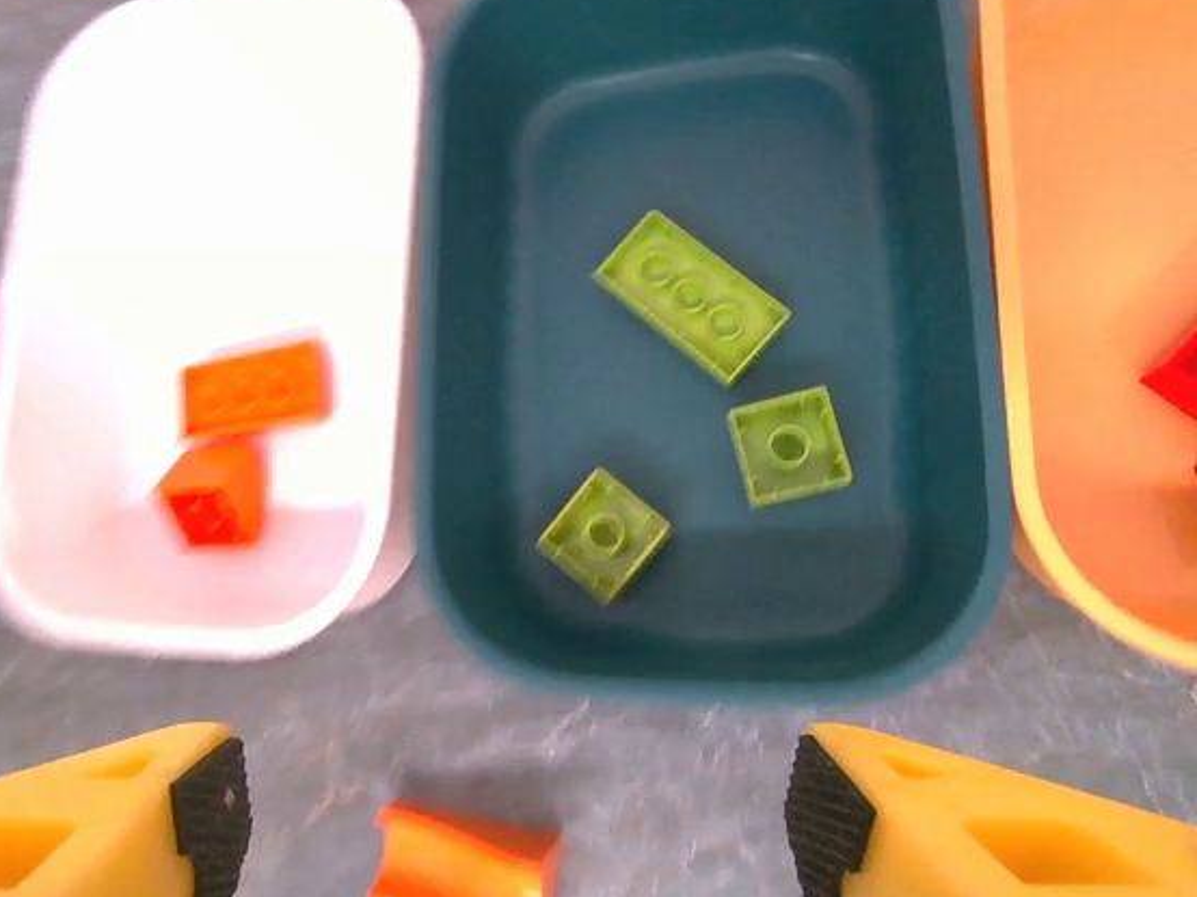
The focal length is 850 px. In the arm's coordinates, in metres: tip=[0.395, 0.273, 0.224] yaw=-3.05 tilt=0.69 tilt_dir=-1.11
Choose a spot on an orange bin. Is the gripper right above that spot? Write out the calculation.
Orange bin: at (1079, 193)
Where the gripper would land: (676, 661)
Offset right in the picture ≈ 0.135 m
Offset up in the picture ≈ 0.150 m
Picture right, in the arm's axes = (cos(yaw), sin(yaw)) = (cos(-3.05), sin(-3.05)) = (-0.996, -0.091)
Picture up, in the arm's axes = (-sin(yaw), cos(yaw)) = (0.091, -0.996)
Move = offset right × picture right + offset up × picture up = 0.135 × (-0.996, -0.091) + 0.150 × (0.091, -0.996) = (-0.121, -0.162) m
Goal = tip + move = (0.395, 0.273) + (-0.121, -0.162) = (0.274, 0.111) m
Distance to move = √((-0.121)² + (-0.162)²) = 0.202 m
Lined up (within 0.02 m)? 0.202 ≥ 0.02, so no
